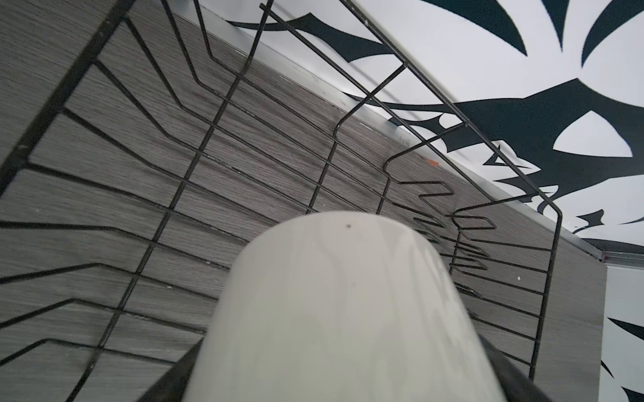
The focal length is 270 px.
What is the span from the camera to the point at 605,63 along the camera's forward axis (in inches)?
8.39

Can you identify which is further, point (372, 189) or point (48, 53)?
point (372, 189)

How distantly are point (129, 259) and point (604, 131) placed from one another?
500mm

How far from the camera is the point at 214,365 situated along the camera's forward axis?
0.197 ft

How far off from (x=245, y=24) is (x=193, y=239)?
0.210 meters

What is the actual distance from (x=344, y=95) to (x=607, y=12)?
23.1 cm

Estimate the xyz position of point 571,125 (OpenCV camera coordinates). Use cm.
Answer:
(29.1, -8.3, 29.2)

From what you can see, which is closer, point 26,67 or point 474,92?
point 26,67

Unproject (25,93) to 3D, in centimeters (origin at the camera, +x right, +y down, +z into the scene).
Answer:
(-21.5, -7.3, 20.7)

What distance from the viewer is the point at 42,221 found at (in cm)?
20.7

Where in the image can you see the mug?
(340, 321)

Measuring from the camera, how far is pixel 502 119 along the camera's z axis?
12.46 inches

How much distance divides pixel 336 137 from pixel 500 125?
8.37 inches

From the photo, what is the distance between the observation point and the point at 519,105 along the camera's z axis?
28.8cm

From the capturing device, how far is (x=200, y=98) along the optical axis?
10.11 inches

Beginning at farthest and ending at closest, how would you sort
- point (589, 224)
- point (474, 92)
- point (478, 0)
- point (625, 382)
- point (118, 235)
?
1. point (625, 382)
2. point (589, 224)
3. point (474, 92)
4. point (118, 235)
5. point (478, 0)

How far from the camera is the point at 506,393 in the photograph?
2.56 inches

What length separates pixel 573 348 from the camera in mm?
553
